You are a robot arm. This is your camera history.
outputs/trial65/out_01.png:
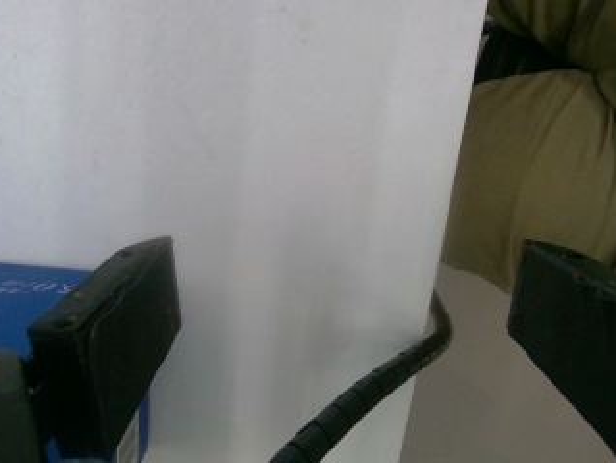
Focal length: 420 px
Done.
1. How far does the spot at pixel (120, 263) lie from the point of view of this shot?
8.4 centimetres
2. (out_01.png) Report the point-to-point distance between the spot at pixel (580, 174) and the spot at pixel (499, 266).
9.1 centimetres
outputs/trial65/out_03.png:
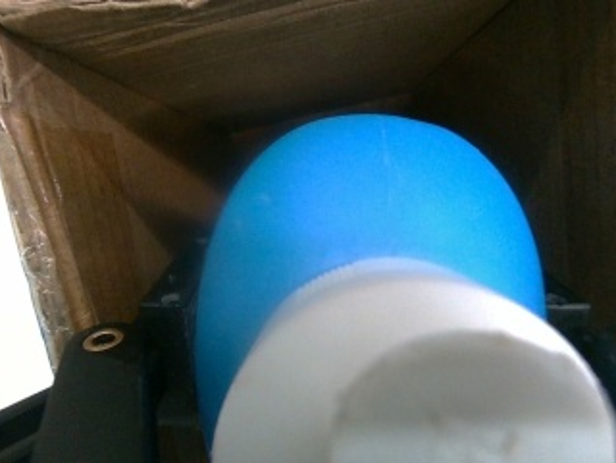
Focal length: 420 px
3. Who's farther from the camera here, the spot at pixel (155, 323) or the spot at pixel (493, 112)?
the spot at pixel (493, 112)
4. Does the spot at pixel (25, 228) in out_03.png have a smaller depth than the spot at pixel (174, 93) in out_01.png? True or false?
true
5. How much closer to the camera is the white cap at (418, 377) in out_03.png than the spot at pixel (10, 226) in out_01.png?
14.2 centimetres
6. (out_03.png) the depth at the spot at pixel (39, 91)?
6.4 centimetres
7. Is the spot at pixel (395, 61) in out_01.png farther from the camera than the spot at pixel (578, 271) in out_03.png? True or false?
true
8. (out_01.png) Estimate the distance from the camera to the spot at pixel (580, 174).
28.5 centimetres
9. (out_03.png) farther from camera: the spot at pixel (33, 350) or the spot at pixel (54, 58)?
the spot at pixel (33, 350)
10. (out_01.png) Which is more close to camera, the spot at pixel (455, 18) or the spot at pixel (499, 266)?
the spot at pixel (455, 18)
